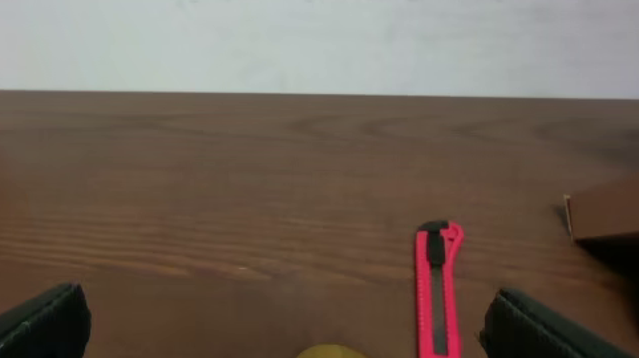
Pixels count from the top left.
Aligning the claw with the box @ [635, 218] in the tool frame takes 0.232 m right and 0.087 m down.
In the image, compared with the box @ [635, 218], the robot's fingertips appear lower.
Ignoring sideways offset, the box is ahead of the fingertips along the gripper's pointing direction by 0.164 m.
